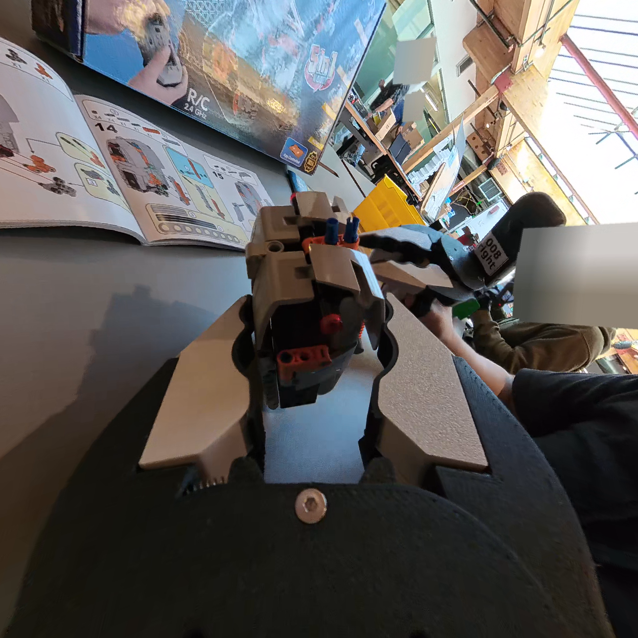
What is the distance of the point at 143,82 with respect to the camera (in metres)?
0.207

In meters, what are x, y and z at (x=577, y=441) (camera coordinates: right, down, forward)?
(0.288, 0.137, 0.299)

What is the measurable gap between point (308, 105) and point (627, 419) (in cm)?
51.3

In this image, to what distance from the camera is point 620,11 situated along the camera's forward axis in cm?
397.1

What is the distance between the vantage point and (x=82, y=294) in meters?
0.132

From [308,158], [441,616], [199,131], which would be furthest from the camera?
[308,158]

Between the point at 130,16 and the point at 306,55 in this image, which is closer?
the point at 130,16

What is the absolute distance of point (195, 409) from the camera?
7.3cm

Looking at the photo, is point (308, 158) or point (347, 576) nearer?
point (347, 576)

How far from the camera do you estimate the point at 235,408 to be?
0.240 feet

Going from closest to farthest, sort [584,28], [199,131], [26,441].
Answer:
[26,441], [199,131], [584,28]

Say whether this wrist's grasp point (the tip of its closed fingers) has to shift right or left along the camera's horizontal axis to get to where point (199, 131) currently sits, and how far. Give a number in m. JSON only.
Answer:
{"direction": "left", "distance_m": 0.130}

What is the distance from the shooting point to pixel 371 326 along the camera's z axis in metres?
0.115

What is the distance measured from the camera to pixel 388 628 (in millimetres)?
38

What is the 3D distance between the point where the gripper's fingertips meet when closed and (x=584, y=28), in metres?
7.838

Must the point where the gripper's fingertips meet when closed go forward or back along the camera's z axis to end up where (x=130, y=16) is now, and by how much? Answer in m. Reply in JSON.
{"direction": "forward", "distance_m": 0.028}

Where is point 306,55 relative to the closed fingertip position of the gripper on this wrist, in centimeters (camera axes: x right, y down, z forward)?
(-1.3, -28.0, 14.7)

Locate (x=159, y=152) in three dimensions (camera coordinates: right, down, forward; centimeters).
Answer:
(-12.7, -13.3, 21.4)

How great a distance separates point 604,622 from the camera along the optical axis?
41 mm

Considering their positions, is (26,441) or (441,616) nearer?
(441,616)

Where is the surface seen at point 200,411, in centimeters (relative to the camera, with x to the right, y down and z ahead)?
(-3.2, 2.5, 7.3)

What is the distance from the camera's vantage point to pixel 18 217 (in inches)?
4.61

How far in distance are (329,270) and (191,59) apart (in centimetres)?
25.7

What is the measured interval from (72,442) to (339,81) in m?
0.466

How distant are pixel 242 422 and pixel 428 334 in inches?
2.84

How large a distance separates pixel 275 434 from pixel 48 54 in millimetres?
309

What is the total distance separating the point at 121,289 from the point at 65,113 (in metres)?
0.113
